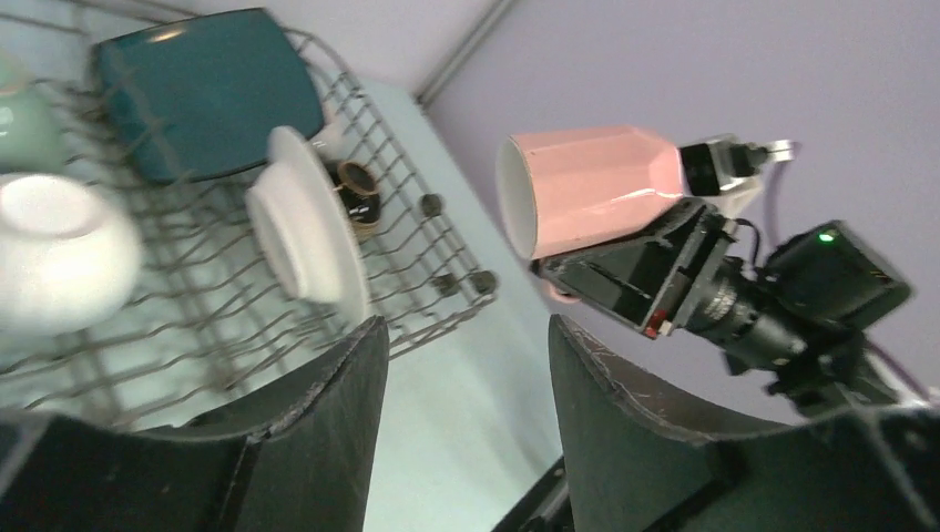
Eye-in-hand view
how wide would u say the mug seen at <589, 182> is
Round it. 8 centimetres.
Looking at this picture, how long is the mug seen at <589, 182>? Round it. 12 centimetres.
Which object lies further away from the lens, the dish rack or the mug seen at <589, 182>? The dish rack.
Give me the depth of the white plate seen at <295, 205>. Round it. 36 centimetres.
